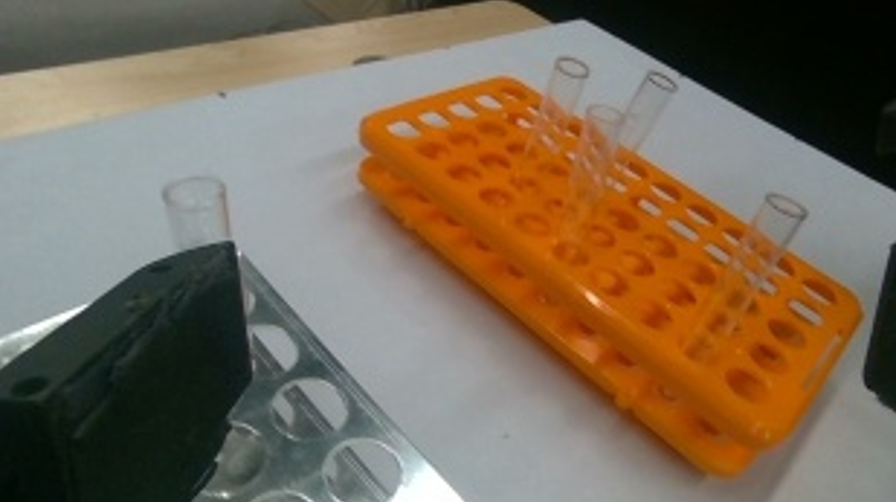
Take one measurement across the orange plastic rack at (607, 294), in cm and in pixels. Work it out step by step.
True size ≈ 24.2 cm
Opposite edges: (365, 117), (810, 402)
Size in pixels = √((810 - 365)² + (402 - 117)²) = 528 px
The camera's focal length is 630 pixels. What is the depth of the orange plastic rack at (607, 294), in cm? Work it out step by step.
Distance = focal length · true size / size in pixels = 630 · 24.2 / 528 = 28.9 cm
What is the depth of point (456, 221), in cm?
31.9
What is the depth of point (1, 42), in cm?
153.8
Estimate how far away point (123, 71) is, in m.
0.428
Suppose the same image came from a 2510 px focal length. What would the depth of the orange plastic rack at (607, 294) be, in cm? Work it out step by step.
Distance = focal length · true size / size in pixels = 2510 · 24.2 / 528 = 115.0 cm
